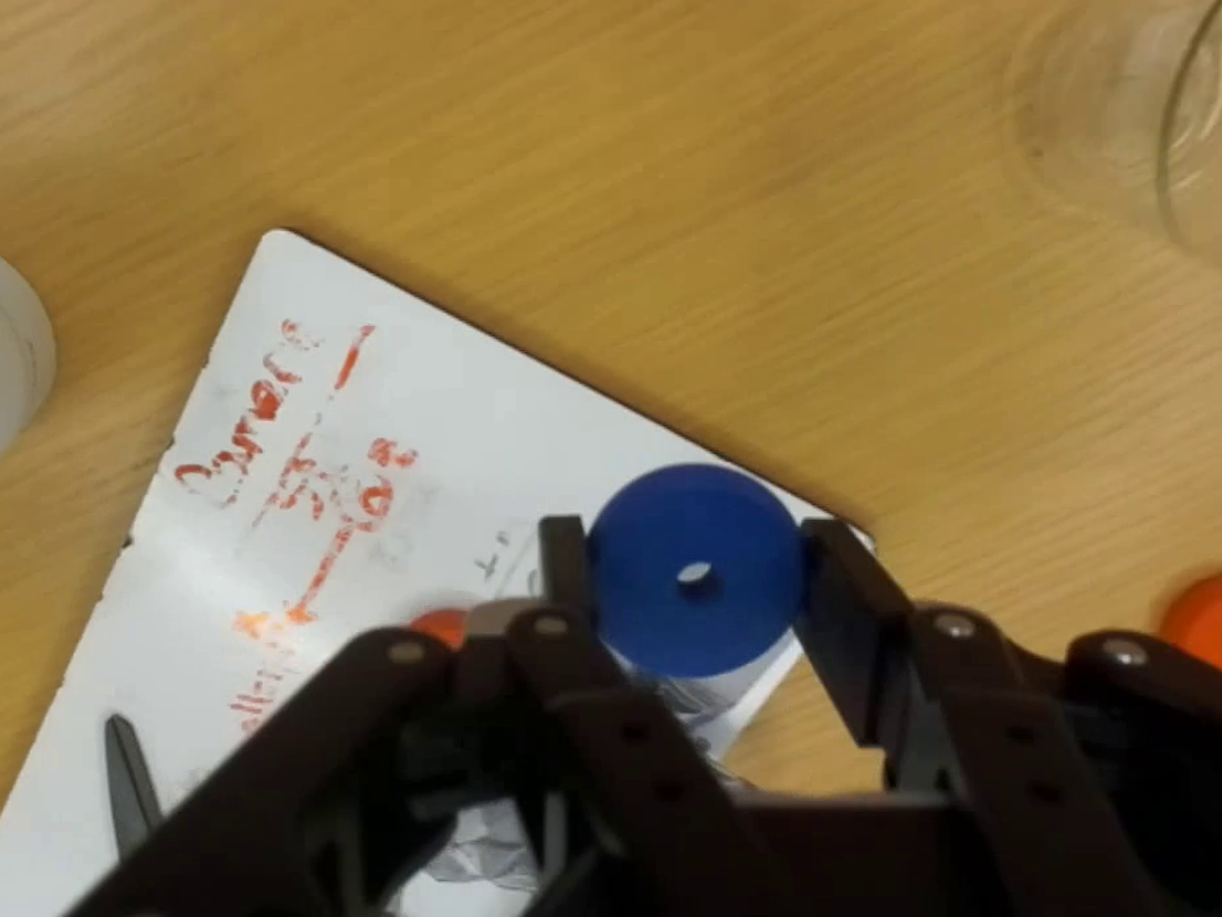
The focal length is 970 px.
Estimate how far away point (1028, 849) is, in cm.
7.9
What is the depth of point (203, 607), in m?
0.29
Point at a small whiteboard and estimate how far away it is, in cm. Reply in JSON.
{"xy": [384, 443], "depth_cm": 27.5}
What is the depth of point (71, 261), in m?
0.26
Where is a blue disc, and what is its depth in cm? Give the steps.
Location: (694, 549)
Edges: (683, 464), (713, 675)
Span in the image = sqrt((713 - 683)^2 + (675 - 464)^2) = 213 px
Actual span ≈ 3.6 cm
Distance from the camera = focal length * actual span / span in the image = 970 * 3.6 / 213 = 16.4 cm
